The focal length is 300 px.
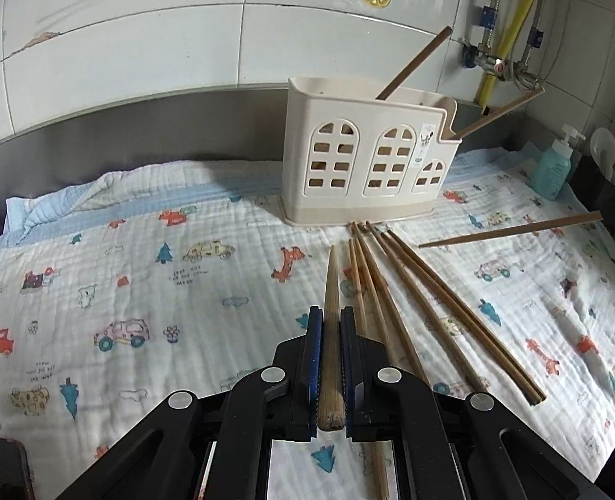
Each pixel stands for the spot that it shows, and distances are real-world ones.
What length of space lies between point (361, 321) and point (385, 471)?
0.12 meters

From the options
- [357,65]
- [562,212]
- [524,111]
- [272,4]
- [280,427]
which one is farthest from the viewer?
[524,111]

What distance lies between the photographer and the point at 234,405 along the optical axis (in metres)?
0.07

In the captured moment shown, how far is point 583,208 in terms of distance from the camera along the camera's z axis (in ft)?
1.32

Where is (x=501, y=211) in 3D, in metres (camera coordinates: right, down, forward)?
(0.287, -0.056, 0.379)

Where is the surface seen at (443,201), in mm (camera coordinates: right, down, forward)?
(190, -68, 390)

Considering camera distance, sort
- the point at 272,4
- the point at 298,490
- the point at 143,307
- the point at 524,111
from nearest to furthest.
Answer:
1. the point at 298,490
2. the point at 143,307
3. the point at 272,4
4. the point at 524,111

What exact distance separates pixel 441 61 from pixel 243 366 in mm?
515

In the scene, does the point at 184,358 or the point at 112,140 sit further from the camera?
the point at 112,140

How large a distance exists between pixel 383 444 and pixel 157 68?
0.43 m

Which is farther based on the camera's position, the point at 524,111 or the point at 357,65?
the point at 524,111

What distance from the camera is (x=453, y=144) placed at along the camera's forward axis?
29.0 cm

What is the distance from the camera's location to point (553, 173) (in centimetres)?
42.7

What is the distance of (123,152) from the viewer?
1.007 ft

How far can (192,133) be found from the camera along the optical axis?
1.083 feet

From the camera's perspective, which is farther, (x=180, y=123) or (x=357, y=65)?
(x=357, y=65)

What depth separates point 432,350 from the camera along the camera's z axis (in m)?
0.22

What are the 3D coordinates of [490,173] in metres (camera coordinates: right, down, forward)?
(0.345, -0.144, 0.483)

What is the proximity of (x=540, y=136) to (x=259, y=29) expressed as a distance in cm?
63.3

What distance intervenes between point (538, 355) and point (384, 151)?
0.836ft

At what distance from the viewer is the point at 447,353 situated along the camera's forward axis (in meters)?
0.22

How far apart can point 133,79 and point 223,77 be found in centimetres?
11.6

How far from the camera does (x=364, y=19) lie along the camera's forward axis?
315mm
